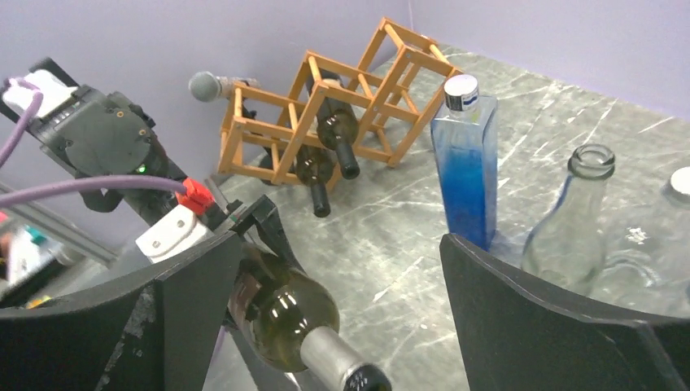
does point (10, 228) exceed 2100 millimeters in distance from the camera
No
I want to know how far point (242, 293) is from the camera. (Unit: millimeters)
296 millimeters
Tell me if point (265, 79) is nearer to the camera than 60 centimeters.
No
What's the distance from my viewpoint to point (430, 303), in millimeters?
546 millimeters
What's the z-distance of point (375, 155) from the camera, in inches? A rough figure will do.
28 inches
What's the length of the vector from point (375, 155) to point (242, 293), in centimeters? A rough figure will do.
47 centimeters
